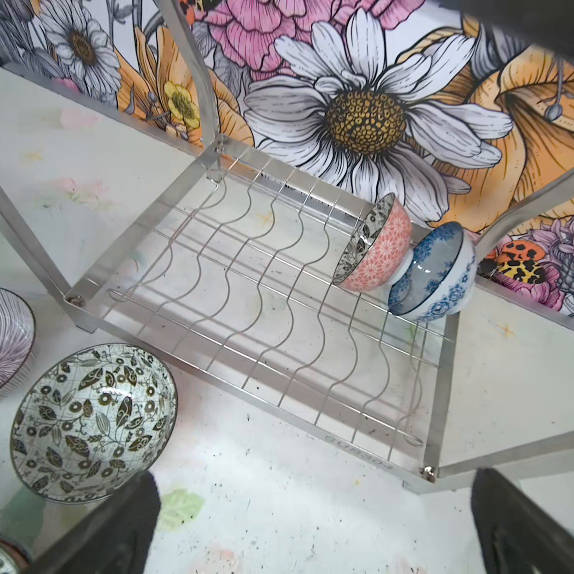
The pink bowl at x=377, y=256 is, relative to the gripper in this image, on the right.
To line the blue-and-white ceramic bowl at x=431, y=302 up with the gripper, the robot's other arm would have to move it in this image to the left.
